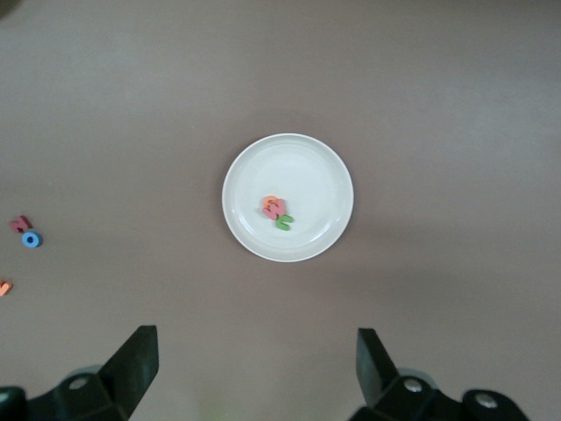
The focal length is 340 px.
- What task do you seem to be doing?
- I seem to be gathering small colourful letter-shaped pieces onto a plate.
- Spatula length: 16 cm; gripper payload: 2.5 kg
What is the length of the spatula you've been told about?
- The spatula is 16 cm long.
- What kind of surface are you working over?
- I'm working over a plain, smooth, greyish-beige surface.
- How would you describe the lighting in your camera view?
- The lighting is soft and somewhat dim, with faint shadows.
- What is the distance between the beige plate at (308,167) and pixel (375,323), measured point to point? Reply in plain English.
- 295mm or so.
